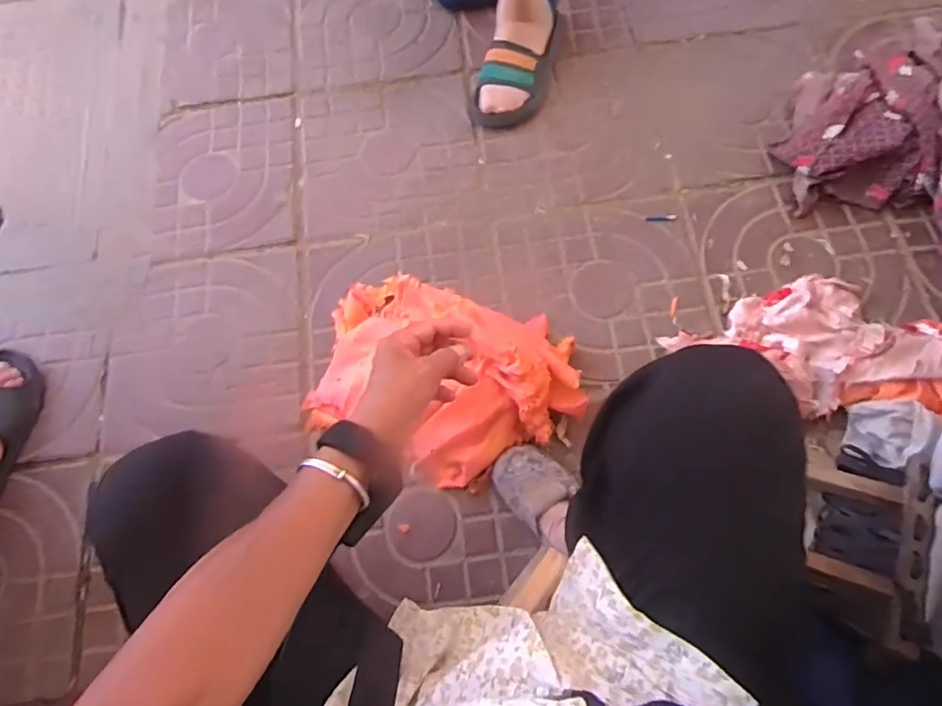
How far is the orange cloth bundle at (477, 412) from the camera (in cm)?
78.9
